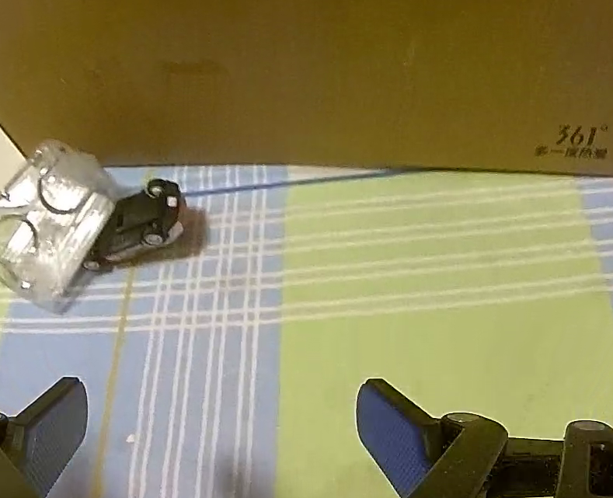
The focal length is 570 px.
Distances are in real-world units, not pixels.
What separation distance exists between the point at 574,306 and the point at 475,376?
55 millimetres

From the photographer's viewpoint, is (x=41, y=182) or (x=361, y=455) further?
(x=41, y=182)

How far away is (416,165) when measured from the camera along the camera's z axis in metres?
0.279

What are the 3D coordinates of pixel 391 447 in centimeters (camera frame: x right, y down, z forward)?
(1.8, 4.0, 11.4)

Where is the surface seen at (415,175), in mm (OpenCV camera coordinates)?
(54, -36, 282)

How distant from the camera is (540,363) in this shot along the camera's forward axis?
0.222 m

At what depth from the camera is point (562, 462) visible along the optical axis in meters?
0.079

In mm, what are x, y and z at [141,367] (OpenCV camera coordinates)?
(-73, 53, 247)

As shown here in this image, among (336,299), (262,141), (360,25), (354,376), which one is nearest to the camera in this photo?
(360,25)

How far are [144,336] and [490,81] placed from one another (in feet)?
0.615

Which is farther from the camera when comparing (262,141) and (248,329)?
(262,141)

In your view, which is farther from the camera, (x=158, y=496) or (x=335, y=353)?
(x=335, y=353)

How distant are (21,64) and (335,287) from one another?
0.597 ft

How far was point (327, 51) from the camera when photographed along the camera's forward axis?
0.223 m

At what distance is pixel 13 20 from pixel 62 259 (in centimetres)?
11.8

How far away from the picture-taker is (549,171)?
0.874 feet

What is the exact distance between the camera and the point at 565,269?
242 mm

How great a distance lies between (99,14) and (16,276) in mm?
139

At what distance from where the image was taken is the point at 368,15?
205 mm

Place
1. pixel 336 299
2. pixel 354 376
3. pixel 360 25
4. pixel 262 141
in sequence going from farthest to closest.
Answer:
pixel 262 141, pixel 336 299, pixel 354 376, pixel 360 25

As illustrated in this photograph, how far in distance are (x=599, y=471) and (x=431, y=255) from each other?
0.591ft

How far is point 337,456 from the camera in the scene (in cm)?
21.5

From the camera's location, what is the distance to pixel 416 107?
24.4cm
